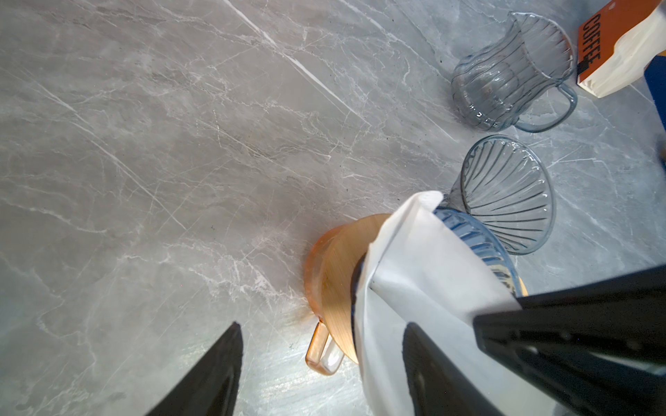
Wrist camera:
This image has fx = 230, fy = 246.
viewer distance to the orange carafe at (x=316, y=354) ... 19.2 cm
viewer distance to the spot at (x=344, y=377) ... 24.2 cm
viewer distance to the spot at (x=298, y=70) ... 28.8 cm
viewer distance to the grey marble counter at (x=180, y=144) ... 24.4 cm
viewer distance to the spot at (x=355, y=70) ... 30.7 cm
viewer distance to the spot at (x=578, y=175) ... 37.1 cm
